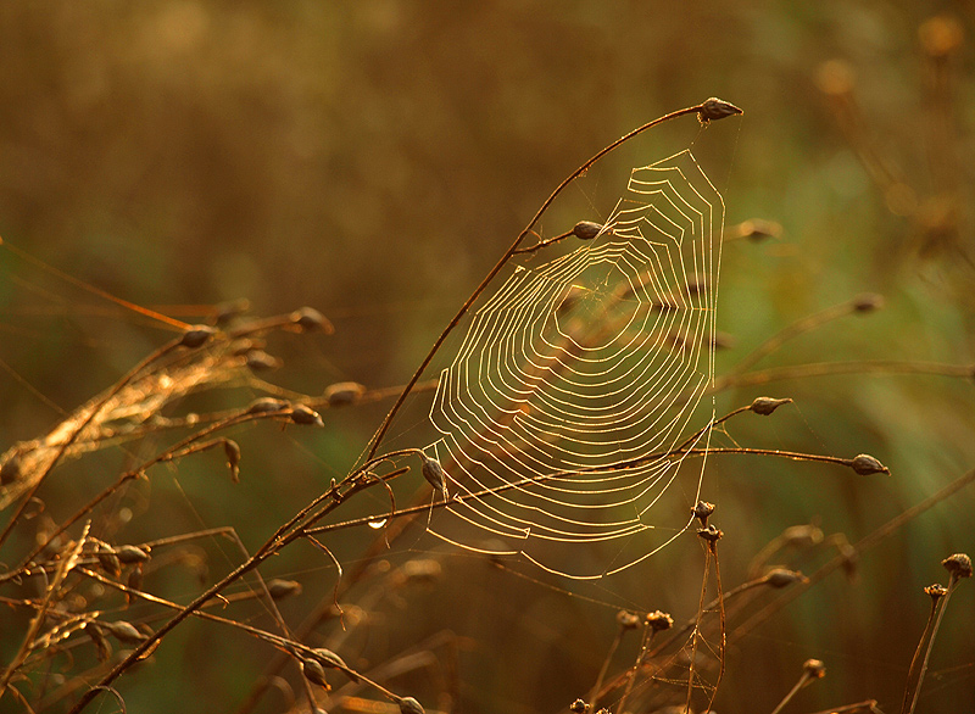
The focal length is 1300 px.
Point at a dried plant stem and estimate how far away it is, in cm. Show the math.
Position in the image: (507, 258)
Opposite edges: (366, 456), (702, 102)
Apparent size = sqrt((702 - 366)**2 + (456 - 102)**2) = 488 px
Physical size ~ 20.0 cm
Distance from the camera = focal length * physical size / apparent size = 1300 * 20.0 / 488 = 53.3 cm
